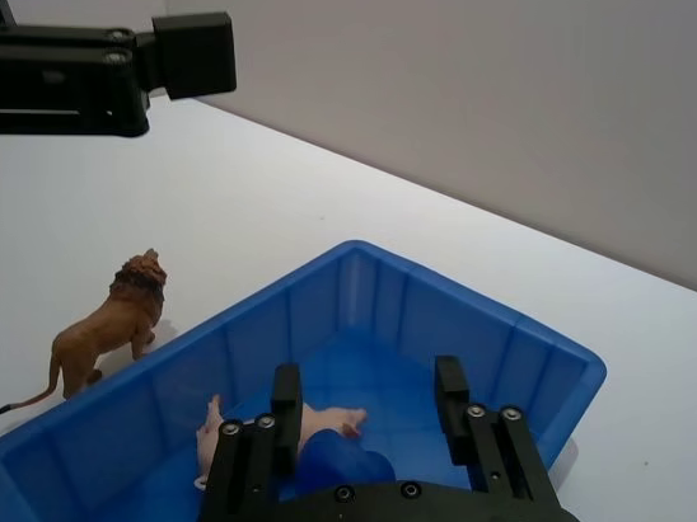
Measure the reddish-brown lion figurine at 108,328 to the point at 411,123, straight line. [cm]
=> 38.4
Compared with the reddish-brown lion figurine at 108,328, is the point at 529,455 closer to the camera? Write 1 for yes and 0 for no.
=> 1
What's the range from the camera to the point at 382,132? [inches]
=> 23.1
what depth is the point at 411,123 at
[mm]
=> 556
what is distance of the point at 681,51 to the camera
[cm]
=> 37.4
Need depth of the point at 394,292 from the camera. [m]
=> 0.332
